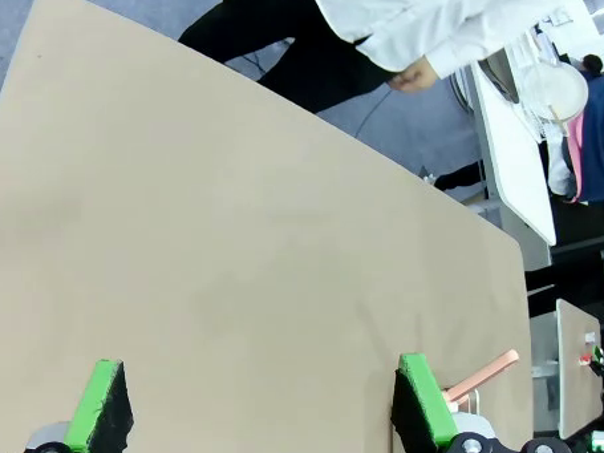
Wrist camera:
range the surface at (566, 428) to the surface at (291, 433) (mm)	1715
distance the pink handle at (483, 377) to the surface at (414, 246) (mm)	235
lens-to-surface at (474, 104) distance (mm)	1334
the surface at (252, 310) farther than the surface at (191, 346) by (mm)	62
